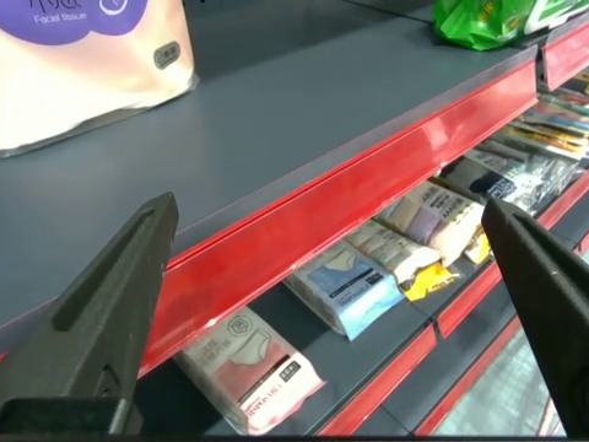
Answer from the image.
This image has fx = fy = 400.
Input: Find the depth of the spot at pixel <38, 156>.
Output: 10.1 inches
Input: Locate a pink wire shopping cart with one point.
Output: Not in the image
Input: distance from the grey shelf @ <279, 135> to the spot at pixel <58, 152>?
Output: 5.5 inches
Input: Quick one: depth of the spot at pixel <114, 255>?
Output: 4.0 inches
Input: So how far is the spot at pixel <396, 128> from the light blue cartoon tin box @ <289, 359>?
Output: Can't see any light blue cartoon tin box
